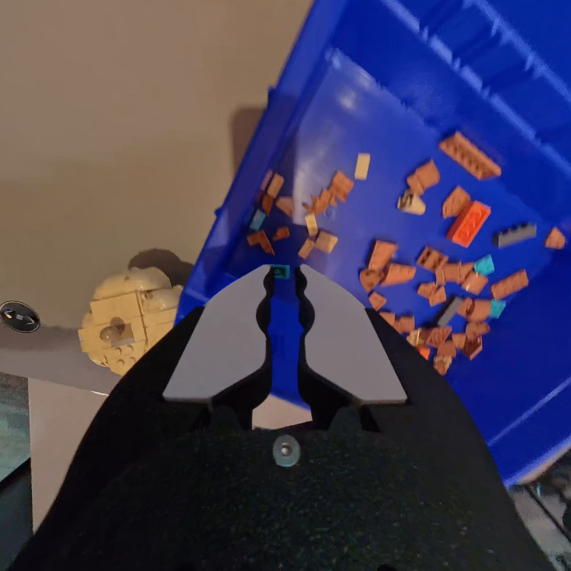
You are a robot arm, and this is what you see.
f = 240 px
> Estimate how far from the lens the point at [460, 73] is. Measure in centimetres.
approximately 13.2 cm
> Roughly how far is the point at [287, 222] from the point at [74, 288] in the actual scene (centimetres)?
approximately 20.6 cm
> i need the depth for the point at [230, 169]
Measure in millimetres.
approximately 190 mm
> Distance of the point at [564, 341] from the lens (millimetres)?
approximately 195 mm
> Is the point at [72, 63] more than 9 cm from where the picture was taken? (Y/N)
Y
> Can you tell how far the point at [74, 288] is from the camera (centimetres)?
approximately 22.2 cm
